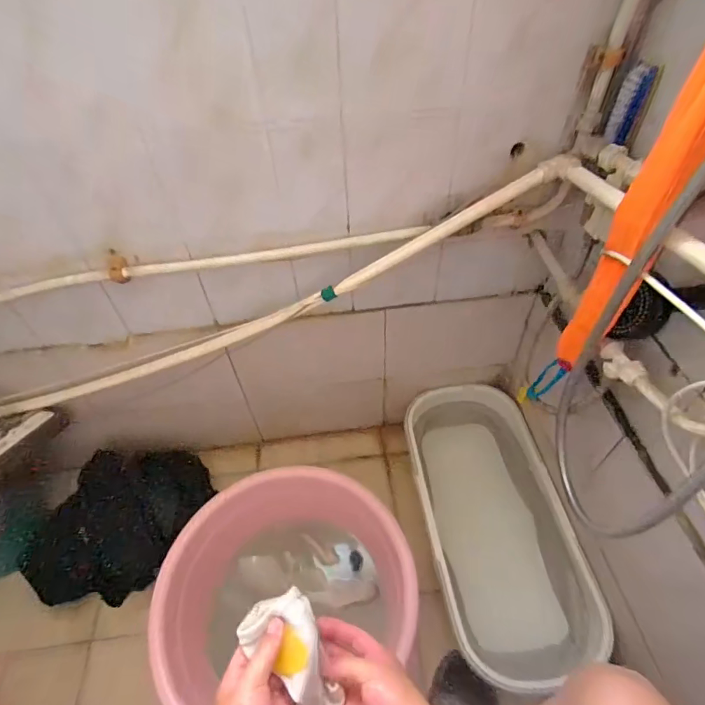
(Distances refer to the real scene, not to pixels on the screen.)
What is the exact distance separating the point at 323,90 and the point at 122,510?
88.2cm

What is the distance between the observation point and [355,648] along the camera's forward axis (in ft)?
1.436

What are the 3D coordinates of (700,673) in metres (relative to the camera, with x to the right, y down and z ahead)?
(0.420, 0.389, 0.503)

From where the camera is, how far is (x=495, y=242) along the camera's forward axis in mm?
722

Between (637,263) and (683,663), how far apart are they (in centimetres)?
50.8

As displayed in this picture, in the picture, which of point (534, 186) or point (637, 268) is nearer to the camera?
point (637, 268)

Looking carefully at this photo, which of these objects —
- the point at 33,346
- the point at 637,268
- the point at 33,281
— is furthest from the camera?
the point at 33,346

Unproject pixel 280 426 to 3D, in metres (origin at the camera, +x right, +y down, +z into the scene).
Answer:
(-0.171, 0.178, 1.018)

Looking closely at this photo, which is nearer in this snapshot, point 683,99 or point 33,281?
point 683,99

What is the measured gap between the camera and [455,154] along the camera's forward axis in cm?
58.1

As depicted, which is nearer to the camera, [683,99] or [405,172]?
[683,99]

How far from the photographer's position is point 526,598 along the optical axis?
79.8 centimetres

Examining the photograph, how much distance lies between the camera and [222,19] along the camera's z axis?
0.455m

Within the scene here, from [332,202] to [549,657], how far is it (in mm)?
803

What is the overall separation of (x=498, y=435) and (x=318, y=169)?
2.135 feet

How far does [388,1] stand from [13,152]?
0.469 meters

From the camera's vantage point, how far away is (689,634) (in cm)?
51.6

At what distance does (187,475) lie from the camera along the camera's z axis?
3.211 feet

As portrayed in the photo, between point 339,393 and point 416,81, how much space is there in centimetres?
65.2

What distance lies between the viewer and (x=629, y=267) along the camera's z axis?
1.482 feet

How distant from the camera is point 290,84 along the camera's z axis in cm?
50.4

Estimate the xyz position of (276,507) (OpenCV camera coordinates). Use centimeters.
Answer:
(-14.6, 29.9, 81.8)

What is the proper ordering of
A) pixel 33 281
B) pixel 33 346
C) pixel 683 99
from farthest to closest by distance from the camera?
pixel 33 346 → pixel 33 281 → pixel 683 99
